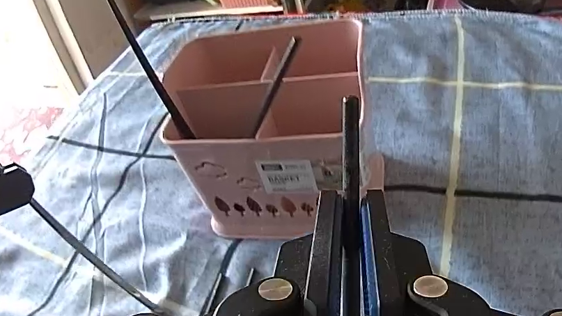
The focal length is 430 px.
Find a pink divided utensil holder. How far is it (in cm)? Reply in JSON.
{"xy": [258, 186], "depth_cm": 30.6}
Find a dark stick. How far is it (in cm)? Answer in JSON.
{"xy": [138, 51], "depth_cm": 27.8}
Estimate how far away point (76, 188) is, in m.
0.409
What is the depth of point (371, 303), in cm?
7.7
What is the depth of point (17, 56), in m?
2.656
